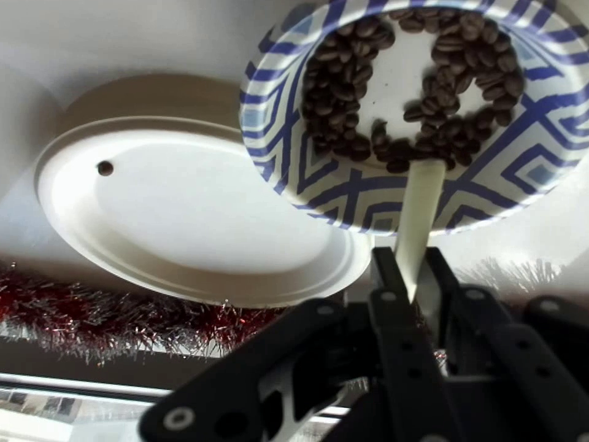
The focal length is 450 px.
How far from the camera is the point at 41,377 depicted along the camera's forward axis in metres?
0.56

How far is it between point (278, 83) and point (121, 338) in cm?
35.3

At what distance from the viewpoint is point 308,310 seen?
0.12 meters

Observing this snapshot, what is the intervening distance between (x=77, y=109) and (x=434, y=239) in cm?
23.9

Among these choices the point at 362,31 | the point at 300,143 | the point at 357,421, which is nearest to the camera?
the point at 357,421

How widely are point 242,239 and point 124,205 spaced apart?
86mm

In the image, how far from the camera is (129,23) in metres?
0.20

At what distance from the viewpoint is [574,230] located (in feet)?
0.95

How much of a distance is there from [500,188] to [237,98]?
0.14m

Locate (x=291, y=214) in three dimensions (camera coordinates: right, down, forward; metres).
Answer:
(-0.002, -0.004, 0.312)

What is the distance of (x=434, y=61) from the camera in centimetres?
19.4

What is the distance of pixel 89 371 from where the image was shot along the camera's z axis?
558mm

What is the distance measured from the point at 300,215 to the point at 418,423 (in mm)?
242

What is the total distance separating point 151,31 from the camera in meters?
0.21

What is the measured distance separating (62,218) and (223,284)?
0.14 m

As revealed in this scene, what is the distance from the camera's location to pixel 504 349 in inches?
3.64

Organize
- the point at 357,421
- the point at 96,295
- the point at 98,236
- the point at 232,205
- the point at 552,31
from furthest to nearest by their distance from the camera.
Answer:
the point at 96,295
the point at 98,236
the point at 232,205
the point at 552,31
the point at 357,421

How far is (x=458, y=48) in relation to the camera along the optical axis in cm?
18.4

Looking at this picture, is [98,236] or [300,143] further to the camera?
[98,236]

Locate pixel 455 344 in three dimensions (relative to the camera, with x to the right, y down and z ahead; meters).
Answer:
(0.046, 0.035, 0.125)

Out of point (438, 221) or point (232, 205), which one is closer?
point (438, 221)

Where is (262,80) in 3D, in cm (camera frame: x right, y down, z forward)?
(-1.2, -5.3, 17.2)

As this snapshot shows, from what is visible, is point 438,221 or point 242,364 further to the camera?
point 438,221
